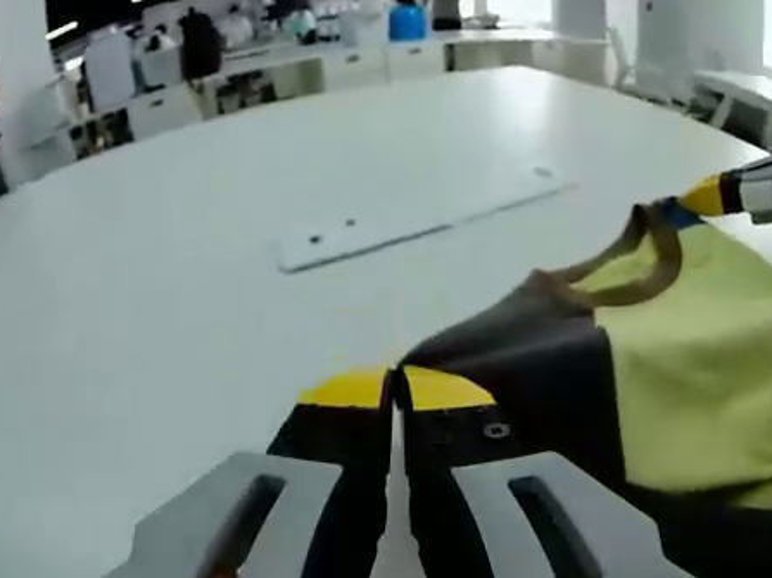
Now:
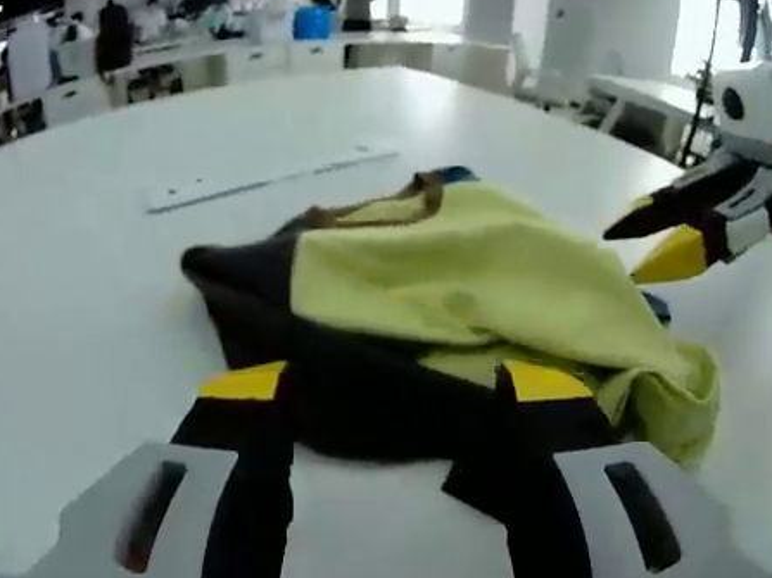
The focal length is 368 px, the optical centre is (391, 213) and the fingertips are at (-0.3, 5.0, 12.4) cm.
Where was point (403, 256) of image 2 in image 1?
[717, 360]
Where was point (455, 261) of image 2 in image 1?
[764, 361]
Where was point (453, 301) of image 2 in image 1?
out of view
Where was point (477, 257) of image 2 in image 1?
out of view
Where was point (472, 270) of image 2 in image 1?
out of view
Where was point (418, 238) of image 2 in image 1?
[730, 334]
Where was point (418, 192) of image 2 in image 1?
[642, 238]
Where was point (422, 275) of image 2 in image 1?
[739, 385]
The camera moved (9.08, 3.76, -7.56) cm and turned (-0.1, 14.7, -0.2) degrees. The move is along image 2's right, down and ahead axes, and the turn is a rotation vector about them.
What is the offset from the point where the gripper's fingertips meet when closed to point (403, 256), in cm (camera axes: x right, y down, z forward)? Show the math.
In image 1: (717, 360)
Lens distortion: too large to triangulate
Estimated depth ~ 19.5 cm
Right of the camera = (x - centre x) * depth / focal length = (403 - 391) * 19.5 / 368 = 0.6 cm
Down from the camera = (y - centre y) * depth / focal length = (256 - 213) * 19.5 / 368 = 2.3 cm
From the fingertips = (right, down, depth) - fingertips = (0.6, 2.3, 19.5) - (-0.3, 5.0, 12.4) = (0.9, -2.7, 7.1) cm
Between the fingers? no
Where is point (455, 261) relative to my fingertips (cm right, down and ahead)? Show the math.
In image 1: (764, 361)
Lens distortion: too large to triangulate
Estimated depth ~ 19.3 cm
Right of the camera = (x - centre x) * depth / focal length = (455 - 391) * 19.3 / 368 = 3.4 cm
Down from the camera = (y - centre y) * depth / focal length = (261 - 213) * 19.3 / 368 = 2.5 cm
From the fingertips = (right, down, depth) - fingertips = (3.4, 2.5, 19.3) - (-0.3, 5.0, 12.4) = (3.7, -2.5, 6.9) cm
Between the fingers? no
